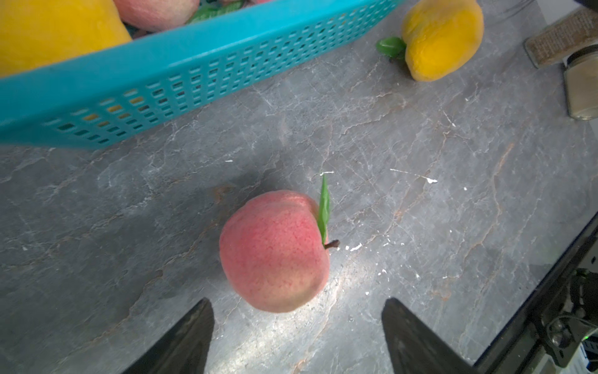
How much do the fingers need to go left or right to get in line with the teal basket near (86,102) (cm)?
7.0 left

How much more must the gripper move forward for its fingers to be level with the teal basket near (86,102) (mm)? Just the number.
12

